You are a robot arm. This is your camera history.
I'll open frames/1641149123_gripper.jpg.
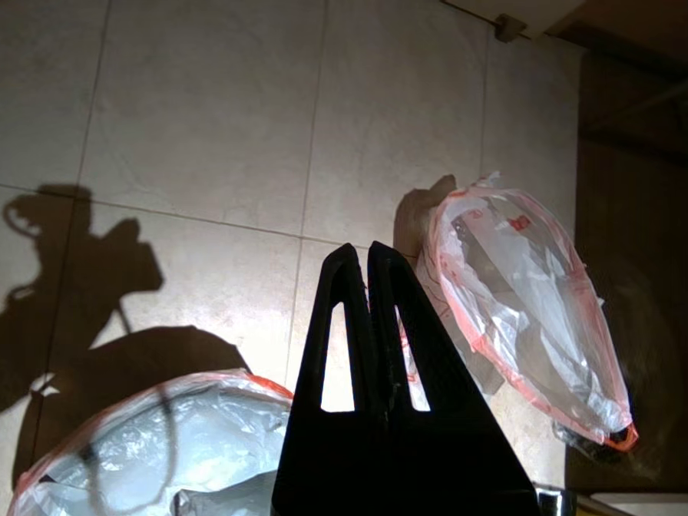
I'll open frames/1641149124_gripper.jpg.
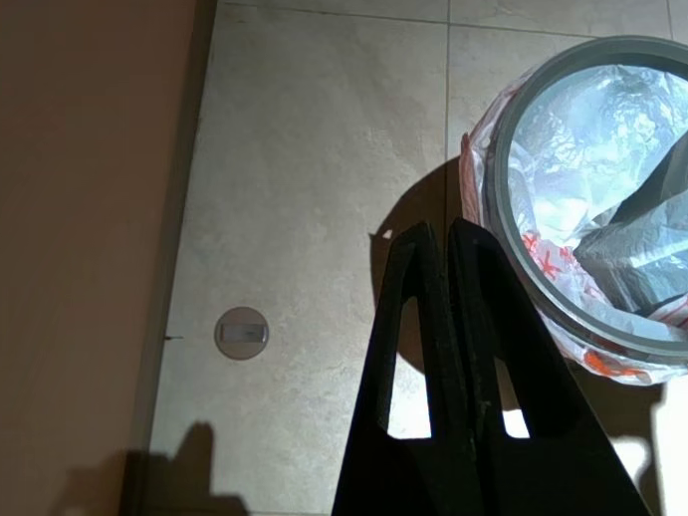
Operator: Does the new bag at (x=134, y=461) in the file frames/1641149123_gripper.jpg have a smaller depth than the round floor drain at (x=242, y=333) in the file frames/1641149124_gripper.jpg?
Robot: Yep
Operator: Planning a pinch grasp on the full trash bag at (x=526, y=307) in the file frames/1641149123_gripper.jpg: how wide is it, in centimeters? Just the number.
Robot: 16.9
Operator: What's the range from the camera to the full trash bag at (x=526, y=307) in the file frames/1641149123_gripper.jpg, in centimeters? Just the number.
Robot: 61.7
